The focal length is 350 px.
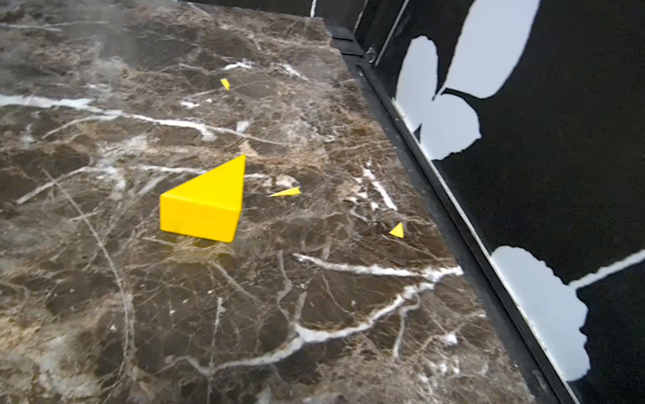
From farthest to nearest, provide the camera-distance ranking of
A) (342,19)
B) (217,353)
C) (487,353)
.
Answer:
1. (342,19)
2. (487,353)
3. (217,353)

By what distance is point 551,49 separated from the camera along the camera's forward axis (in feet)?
1.059

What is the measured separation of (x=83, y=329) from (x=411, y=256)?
7.79 inches

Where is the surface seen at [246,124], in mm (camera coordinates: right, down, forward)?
(-59, -53, 269)

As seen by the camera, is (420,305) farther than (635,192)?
No

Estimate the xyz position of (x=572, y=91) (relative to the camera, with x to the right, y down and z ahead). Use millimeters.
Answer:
(179, -72, 313)

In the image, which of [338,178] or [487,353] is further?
[338,178]

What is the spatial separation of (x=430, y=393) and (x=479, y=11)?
316mm

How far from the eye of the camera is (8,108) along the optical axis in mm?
199

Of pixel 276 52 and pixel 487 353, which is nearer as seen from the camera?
pixel 487 353

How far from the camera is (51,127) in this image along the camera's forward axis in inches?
7.98

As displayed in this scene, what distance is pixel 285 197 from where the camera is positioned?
238 mm

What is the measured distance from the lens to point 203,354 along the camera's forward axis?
0.155 meters

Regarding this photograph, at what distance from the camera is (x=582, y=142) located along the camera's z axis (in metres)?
0.306

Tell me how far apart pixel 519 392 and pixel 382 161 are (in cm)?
16.8

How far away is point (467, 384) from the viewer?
0.201 m

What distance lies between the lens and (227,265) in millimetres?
190

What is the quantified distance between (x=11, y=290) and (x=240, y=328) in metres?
0.110

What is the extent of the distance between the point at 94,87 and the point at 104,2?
0.362 ft

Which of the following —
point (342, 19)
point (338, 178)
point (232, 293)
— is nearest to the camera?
point (232, 293)

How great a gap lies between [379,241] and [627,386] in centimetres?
19.5

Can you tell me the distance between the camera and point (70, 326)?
0.139m

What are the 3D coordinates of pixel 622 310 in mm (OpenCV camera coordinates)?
(201, 72, 277)
